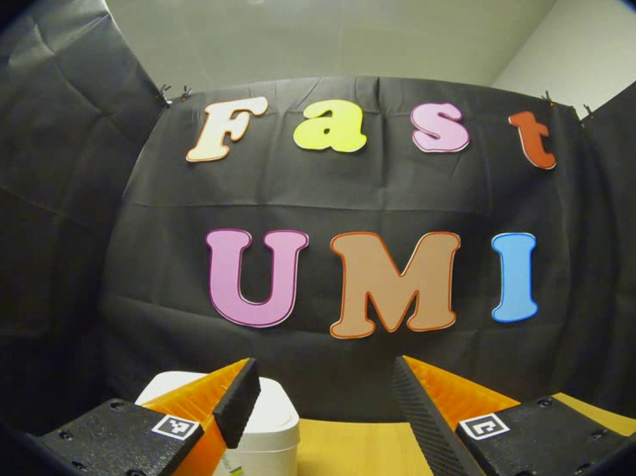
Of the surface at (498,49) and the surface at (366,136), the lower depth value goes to the surface at (366,136).
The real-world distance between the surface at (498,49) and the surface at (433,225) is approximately 211.4 cm.
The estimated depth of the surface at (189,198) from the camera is 79.8 cm.
